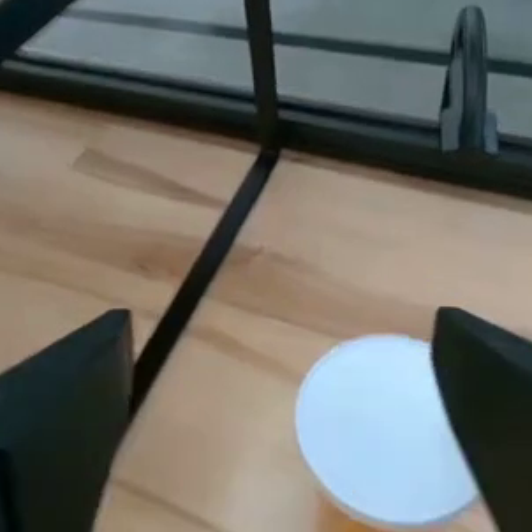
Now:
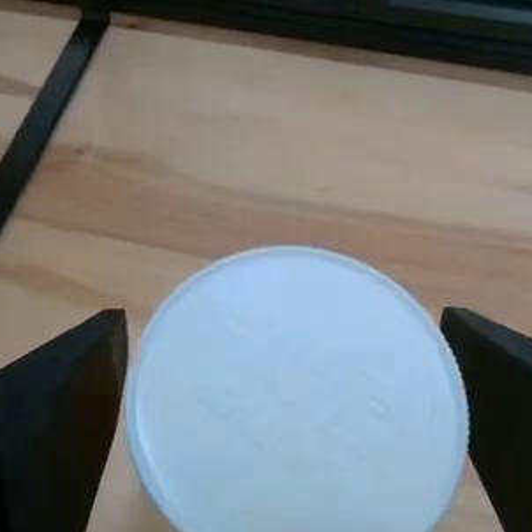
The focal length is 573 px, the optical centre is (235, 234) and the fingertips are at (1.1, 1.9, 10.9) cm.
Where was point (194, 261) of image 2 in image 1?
[333, 341]
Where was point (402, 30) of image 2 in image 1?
[511, 178]
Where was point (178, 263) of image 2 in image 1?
[323, 341]
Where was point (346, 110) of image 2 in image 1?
[460, 238]
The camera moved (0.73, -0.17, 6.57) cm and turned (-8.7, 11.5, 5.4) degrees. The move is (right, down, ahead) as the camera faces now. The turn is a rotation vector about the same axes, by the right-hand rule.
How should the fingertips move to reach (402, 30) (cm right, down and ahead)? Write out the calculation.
Same point in image 1: (511, 178)
Lens distortion: small
With the camera's turn undone = (511, 178) rotated by (8.7, -11.5, -5.4) degrees = (376, 76)
Parallax in y = 76 - 30 = 46 px
Pixels from centre = 76 - 234 = -158 px
Depth = (focal length * move down - pixels from centre * move ahead) / parallax = (573 * (-0.17) - (-158) * 6.57) / 46 = (-97.41 - (-1038.06)) / 46 = 940.65 / 46 = 20.4 cm
Right of the camera = (x - centre x) * depth / focal length = (402 - 235) * 20.4 / 573 = 5.9 cm
Down from the camera = (y - centre y) * depth / focal length = (30 - 234) * 20.4 / 573 = -7.3 cm
From the fingertips = (right, down, depth) - fingertips = (5.9, -7.3, 20.4) - (1.1, 1.9, 10.9) = (4.8, -9.2, 9.5) cm
Would the fingertips close on that exact spot? no
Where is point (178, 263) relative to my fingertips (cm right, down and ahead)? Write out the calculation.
Same point in image 1: (323, 341)
Lens distortion: small
With the camera's turn undone = (323, 341) rotated by (8.7, -11.5, -5.4) degrees = (212, 249)
Parallax in x = 212 - 178 = 34 px
Pixels from centre = 212 - 235 = -23 px
Depth = (focal length * move right - pixels from centre * move ahead) / parallax = (573 * 0.73 - (-23) * 6.57) / 34 = (418.29 - (-151.11)) / 34 = 569.4 / 34 = 16.7 cm
Right of the camera = (x - centre x) * depth / focal length = (178 - 235) * 16.7 / 573 = -1.7 cm
Down from the camera = (y - centre y) * depth / focal length = (263 - 234) * 16.7 / 573 = 0.8 cm
From the fingertips = (right, down, depth) - fingertips = (-1.7, 0.8, 16.7) - (1.1, 1.9, 10.9) = (-2.8, -1.1, 5.8) cm
Would the fingertips close on that exact spot? no
